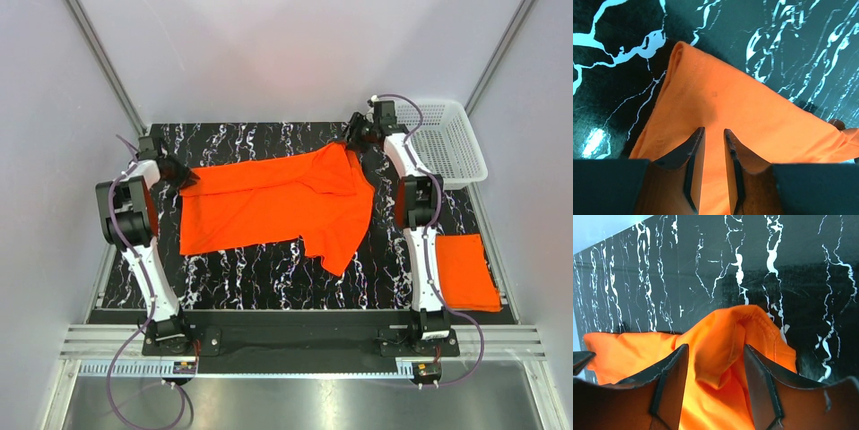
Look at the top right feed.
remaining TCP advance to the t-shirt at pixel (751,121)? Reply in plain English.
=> Projected onto the approach axis, the distance from the fingertips to the t-shirt at pixel (751,121) comes to 33 millimeters.
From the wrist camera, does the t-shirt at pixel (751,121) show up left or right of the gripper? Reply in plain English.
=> Aligning the TCP with the t-shirt at pixel (751,121) requires a shift to the right.
